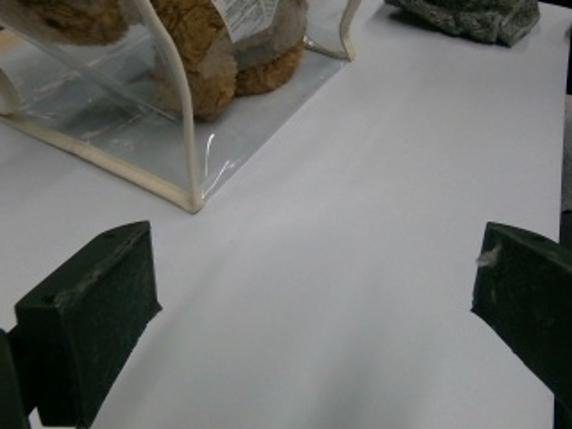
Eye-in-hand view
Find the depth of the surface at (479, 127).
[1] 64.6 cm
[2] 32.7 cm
2

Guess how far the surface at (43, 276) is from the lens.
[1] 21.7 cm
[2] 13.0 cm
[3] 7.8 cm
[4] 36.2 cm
1

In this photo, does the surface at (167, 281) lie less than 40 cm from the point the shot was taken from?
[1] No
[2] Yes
2

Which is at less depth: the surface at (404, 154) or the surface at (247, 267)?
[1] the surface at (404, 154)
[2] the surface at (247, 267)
2

